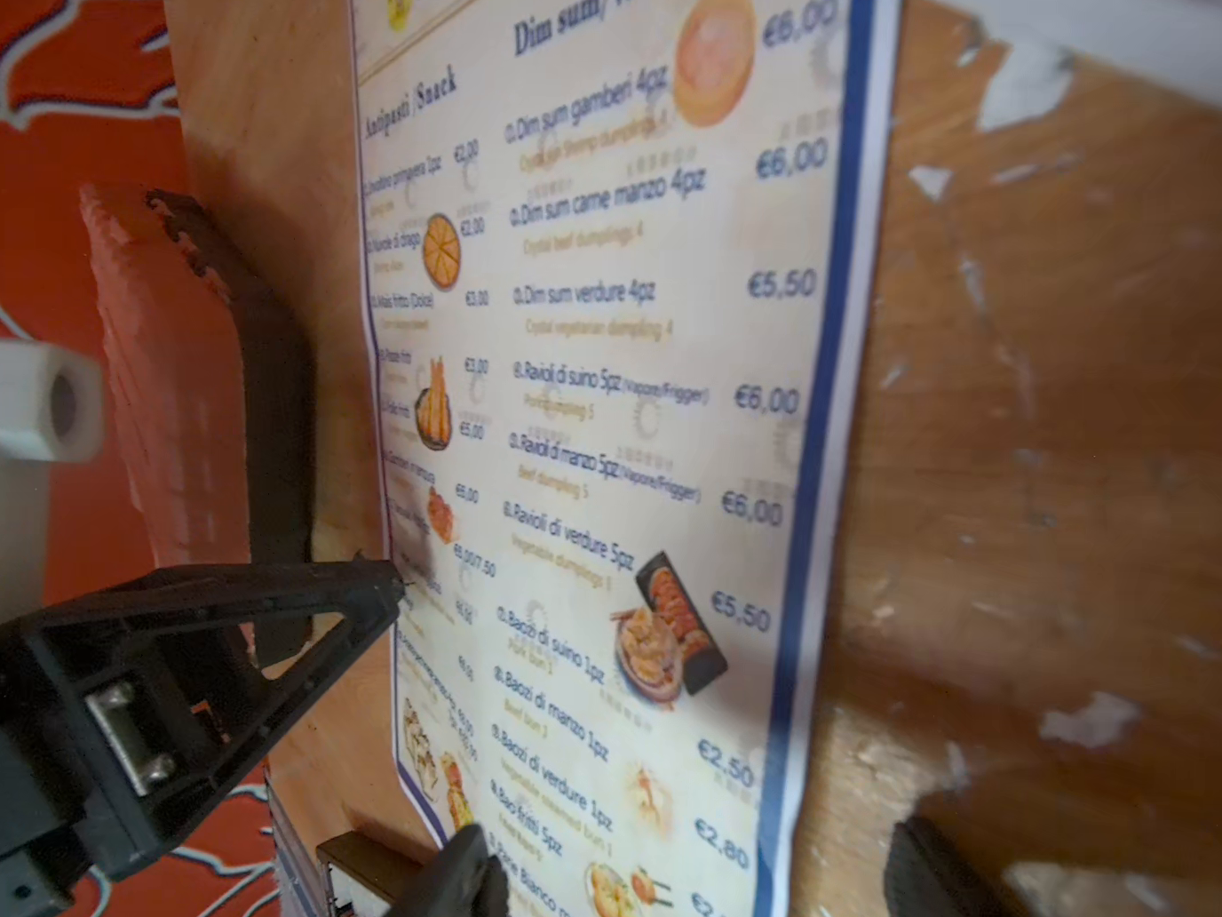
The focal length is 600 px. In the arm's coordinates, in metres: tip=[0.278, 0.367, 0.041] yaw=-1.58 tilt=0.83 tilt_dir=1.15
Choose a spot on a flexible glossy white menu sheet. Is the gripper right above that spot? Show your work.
Flexible glossy white menu sheet: at (623, 155)
Where the gripper would land: (791, 789)
Gap right in the picture ≈ -0.043 m
Gap up in the picture ≈ 0.113 m
Picture right, in the arm's axes = (cos(yaw), sin(yaw)) = (cos(-1.58), sin(-1.58)) = (-0.009, -1.000)
Picture up, in the arm's axes = (-sin(yaw), cos(yaw)) = (1.000, -0.009)
Move = gap right * picture right + gap up * picture up = -0.043 * (-0.009, -1.000) + 0.113 * (1.000, -0.009) = (0.113, 0.042) m
New position = tip + move = (0.278, 0.367) + (0.113, 0.042) = (0.391, 0.409) m
Length of the move = sqrt(0.113^2 + 0.042^2) = 0.121 m
Lined up (within 0.02 m)? 0.121 >= 0.02, so no
